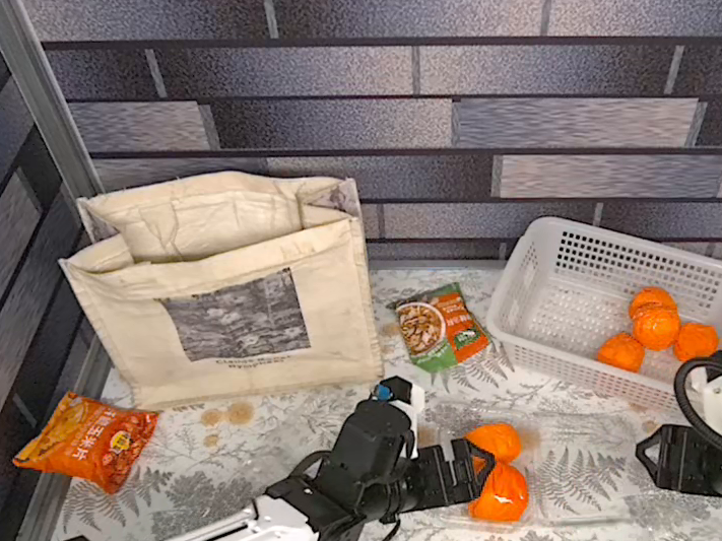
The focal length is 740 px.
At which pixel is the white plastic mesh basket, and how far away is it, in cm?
(564, 290), 119.3 cm
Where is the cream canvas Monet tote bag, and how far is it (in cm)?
(201, 286), 87.2 cm
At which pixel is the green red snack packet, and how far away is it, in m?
(439, 328), 1.125 m
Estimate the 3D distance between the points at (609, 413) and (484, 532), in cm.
26.5
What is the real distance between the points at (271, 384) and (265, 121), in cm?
38.4
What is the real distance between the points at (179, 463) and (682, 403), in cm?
68.5
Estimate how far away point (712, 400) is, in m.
0.749
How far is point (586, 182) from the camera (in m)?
1.161
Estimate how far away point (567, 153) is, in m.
1.106
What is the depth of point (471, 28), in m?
0.971
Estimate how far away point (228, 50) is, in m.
0.987
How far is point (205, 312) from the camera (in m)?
0.930
